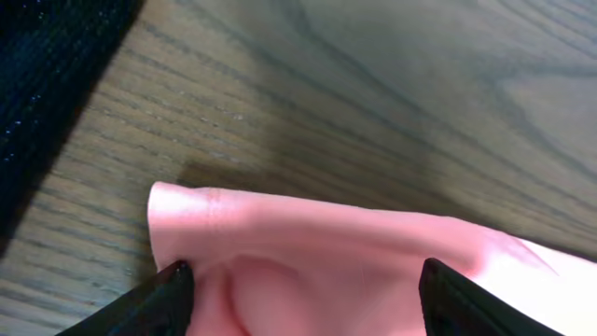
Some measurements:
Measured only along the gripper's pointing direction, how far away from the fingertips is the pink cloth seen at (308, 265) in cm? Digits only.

1.4

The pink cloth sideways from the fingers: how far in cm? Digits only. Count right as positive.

0.3

